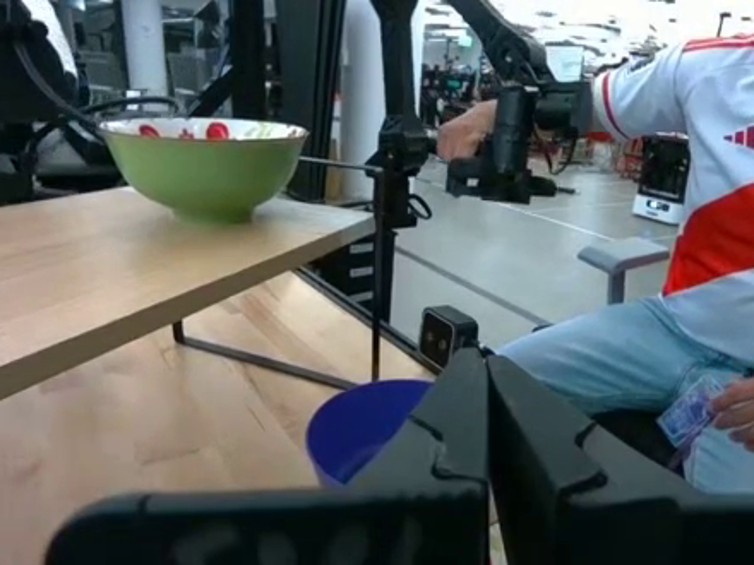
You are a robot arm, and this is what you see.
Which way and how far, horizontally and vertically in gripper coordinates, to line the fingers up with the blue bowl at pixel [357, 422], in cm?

Shift 6.2 centimetres left and 14.2 centimetres down.

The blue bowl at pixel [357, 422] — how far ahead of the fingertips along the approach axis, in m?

0.195 metres ahead.

